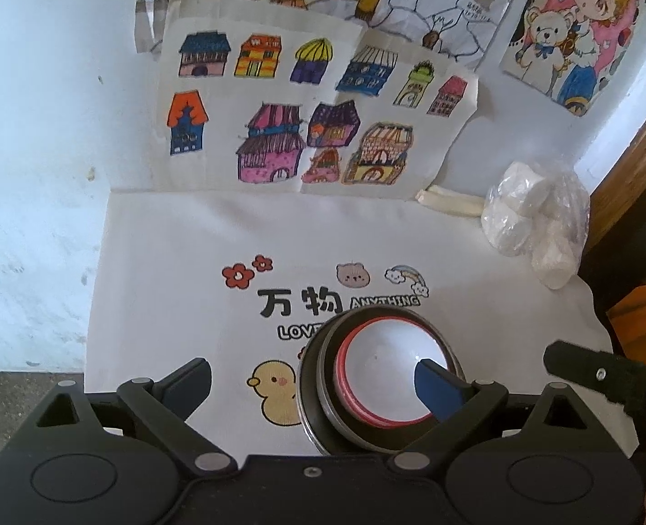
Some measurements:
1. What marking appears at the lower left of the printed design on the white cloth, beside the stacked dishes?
A yellow cartoon duckling is printed there.
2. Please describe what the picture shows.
The picture shows a black gripper above a stack of round dishes on a white printed cloth, with colorful drawings of houses on a sheet behind it and a clear plastic bag of white items to the right.
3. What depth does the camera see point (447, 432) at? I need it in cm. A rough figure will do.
7
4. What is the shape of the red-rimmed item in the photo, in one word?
Round
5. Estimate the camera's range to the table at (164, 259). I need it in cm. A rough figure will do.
33
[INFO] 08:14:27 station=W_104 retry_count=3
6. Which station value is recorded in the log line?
The recorded station value is W_104.
